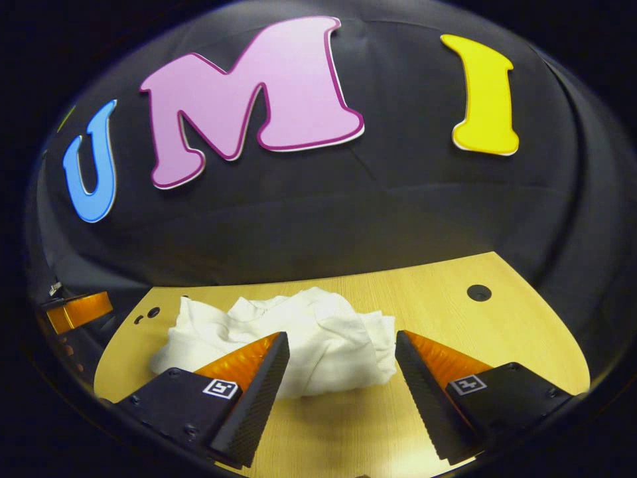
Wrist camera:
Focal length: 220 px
Could you check which is nearer to the camera, the spot at pixel column 315, row 167 or the spot at pixel column 400, row 240? The spot at pixel column 315, row 167 sits closer.
Please tell me the depth of the wooden table at column 493, row 332 as seen from the camera. In metres, please. Round it. 0.24 metres from the camera.
Relative to the camera, is the spot at pixel column 392, row 156 farther off than the spot at pixel column 401, row 389? (yes/no) yes
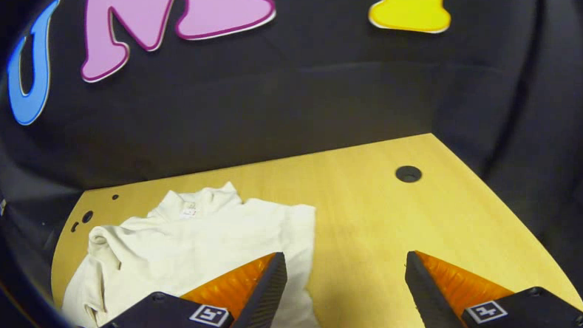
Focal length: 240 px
Could you check which is nearer to the camera, the spot at pixel column 447, row 276 or the garment at column 196, row 245? The spot at pixel column 447, row 276 sits closer.
Please tell me the depth of the spot at pixel column 349, row 190 as seen from the camera. In metres, please. Round it. 0.42 metres from the camera.
Relative to the camera, is the spot at pixel column 216, row 63 farther off than the spot at pixel column 137, row 176? (yes/no) no
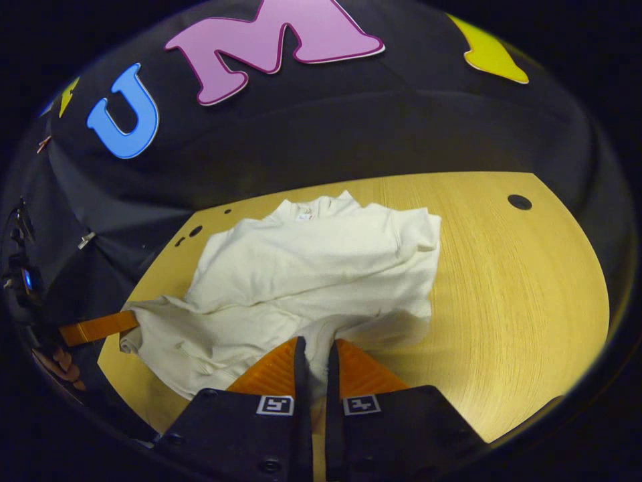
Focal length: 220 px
Could you check which is nearer to the camera, the spot at pixel column 237, row 256 or the spot at pixel column 315, row 152? The spot at pixel column 237, row 256 sits closer.
Please tell me the depth of the garment at column 315, row 268 as seen from the camera. In metres, please. Round it. 0.30 metres from the camera.
Relative to the camera, is the spot at pixel column 398, row 207 farther off than the spot at pixel column 379, row 252? (yes/no) yes
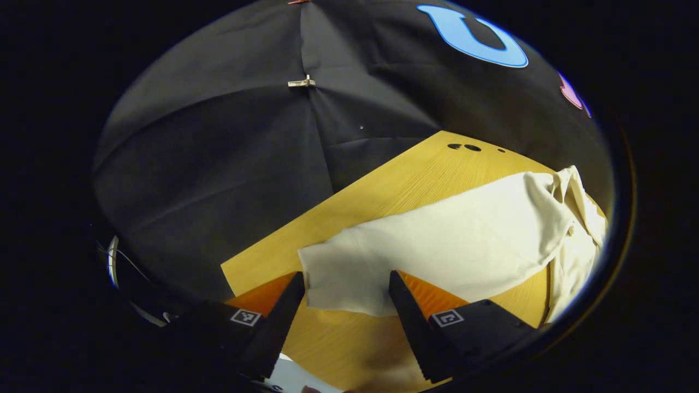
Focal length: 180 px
Could you check which is nearer to the camera, the spot at pixel column 320, row 173 or the wooden table at column 404, row 174? The wooden table at column 404, row 174 sits closer.
Please tell me the depth of the cream long-sleeved garment at column 464, row 240 as seen from the camera. In metres, please. Round it. 0.17 metres from the camera.
Relative to the camera, is the spot at pixel column 371, row 243 farther off than the spot at pixel column 440, row 190? (yes/no) no
